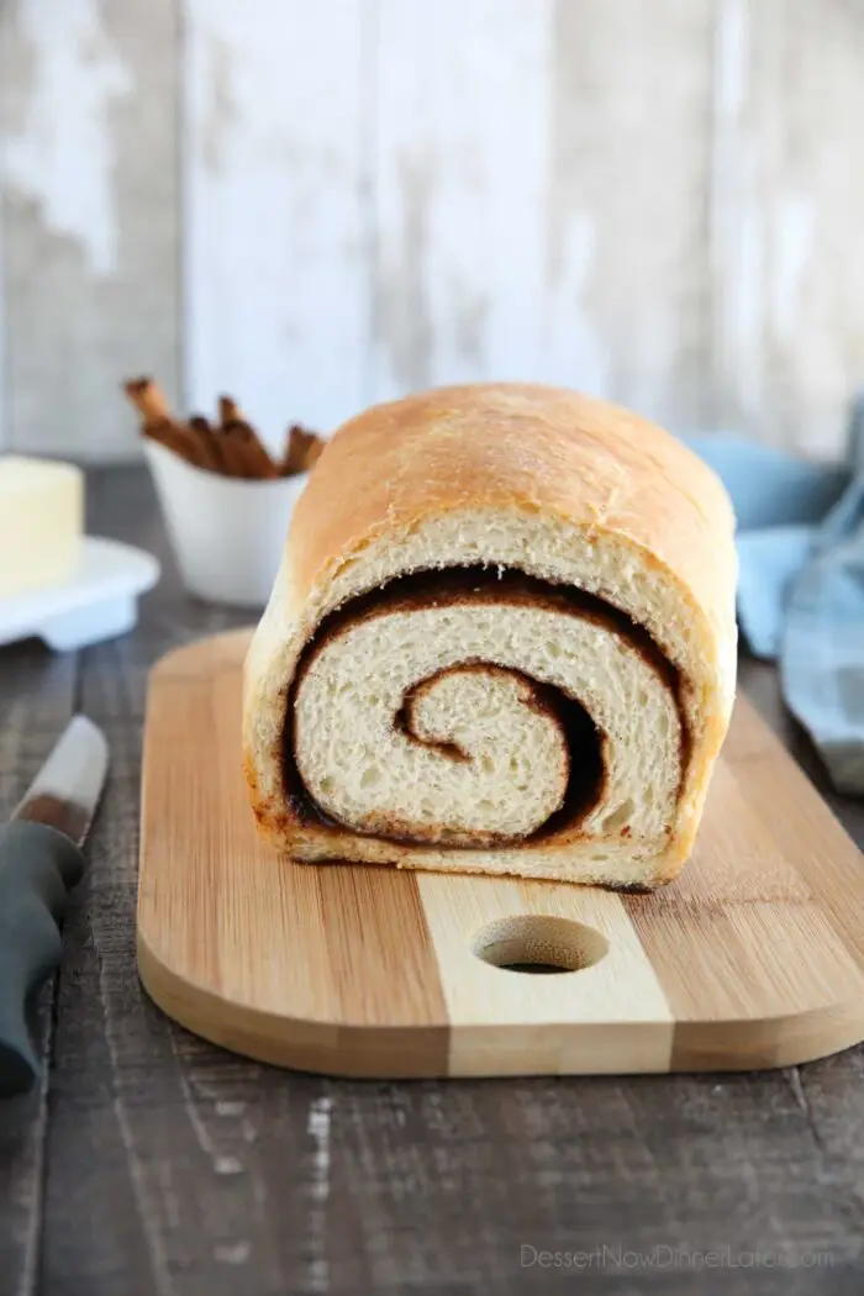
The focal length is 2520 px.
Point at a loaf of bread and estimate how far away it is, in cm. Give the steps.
Pixel: (496, 644)
Opposite edges: (341, 858), (652, 426)
Size in the image = √((652 - 341)² + (858 - 426)²) = 532 px
Physical size ≈ 13.4 cm
Depth = focal length · physical size / size in the image = 2520 · 13.4 / 532 = 63.5 cm
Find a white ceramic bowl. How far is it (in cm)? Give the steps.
Pixel: (225, 527)
Opposite edges: (153, 441), (272, 586)
Size in the image = √((272 - 153)² + (586 - 441)²) = 188 px
Physical size ≈ 6.5 cm
Depth = focal length · physical size / size in the image = 2520 · 6.5 / 188 = 87.1 cm
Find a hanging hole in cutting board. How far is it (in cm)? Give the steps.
Pixel: (540, 943)
Opposite edges: (472, 942), (607, 947)
Size in the image = √((607 - 472)² + (947 - 942)²) = 135 px
Physical size ≈ 3.4 cm
Depth = focal length · physical size / size in the image = 2520 · 3.4 / 135 = 63.5 cm
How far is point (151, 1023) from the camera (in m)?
0.586
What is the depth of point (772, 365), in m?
1.178
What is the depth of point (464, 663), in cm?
63.1
